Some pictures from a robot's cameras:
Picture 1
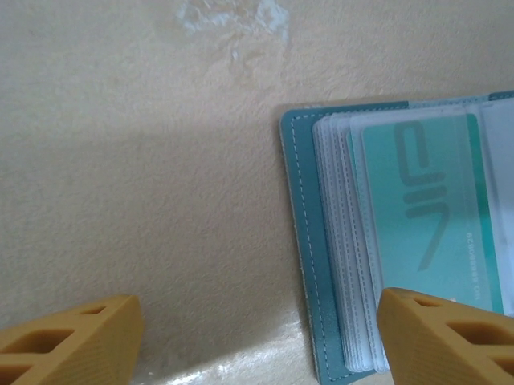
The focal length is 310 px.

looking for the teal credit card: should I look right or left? Right.
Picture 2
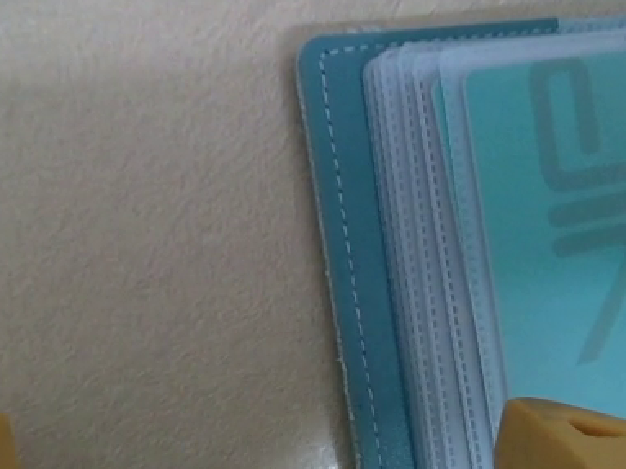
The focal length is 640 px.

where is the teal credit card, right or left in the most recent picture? Right.
